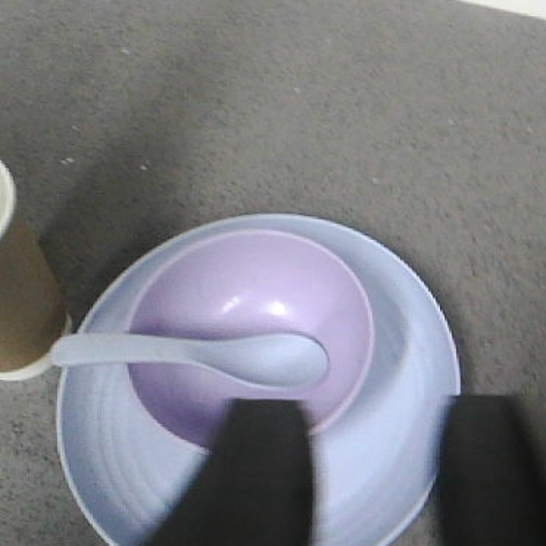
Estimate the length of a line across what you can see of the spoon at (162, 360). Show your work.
Real size ≈ 14.6 cm
Opposite edges: (53, 360), (327, 360)
Apparent size = 327 − 53 = 274 px
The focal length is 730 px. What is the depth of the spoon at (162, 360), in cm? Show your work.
Depth = focal length × real size / apparent size = 730 × 14.6 / 274 = 38.9 cm
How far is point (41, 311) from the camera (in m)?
0.402
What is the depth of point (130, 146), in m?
0.535
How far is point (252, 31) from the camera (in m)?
0.607
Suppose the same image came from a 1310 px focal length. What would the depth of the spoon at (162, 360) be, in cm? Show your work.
Depth = focal length × real size / apparent size = 1310 × 14.6 / 274 = 69.8 cm
